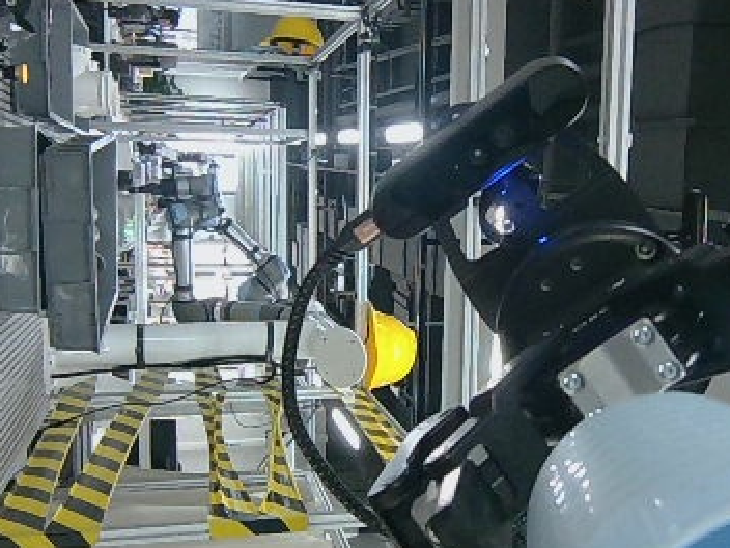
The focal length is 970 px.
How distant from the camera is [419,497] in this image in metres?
0.312

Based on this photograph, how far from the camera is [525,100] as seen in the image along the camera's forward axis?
32.3 cm

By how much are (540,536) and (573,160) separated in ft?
0.654

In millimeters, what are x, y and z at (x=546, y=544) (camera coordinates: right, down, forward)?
(32, 48, 169)

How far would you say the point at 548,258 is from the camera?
316 millimetres

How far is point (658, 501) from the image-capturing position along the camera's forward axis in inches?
5.65

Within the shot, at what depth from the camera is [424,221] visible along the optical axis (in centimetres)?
35.3

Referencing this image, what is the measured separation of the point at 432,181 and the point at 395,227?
0.083ft

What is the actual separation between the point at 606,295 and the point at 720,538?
105mm

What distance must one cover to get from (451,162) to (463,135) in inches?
0.42

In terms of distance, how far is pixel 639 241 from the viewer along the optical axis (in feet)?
1.001

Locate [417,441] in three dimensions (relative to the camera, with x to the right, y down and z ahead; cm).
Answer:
(1.8, 5.7, 32.9)

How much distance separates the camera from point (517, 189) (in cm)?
33.9

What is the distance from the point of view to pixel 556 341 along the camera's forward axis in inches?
11.17

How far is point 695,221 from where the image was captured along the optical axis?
375mm

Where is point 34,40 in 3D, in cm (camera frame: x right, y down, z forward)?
(-69.7, -49.5, 217.5)
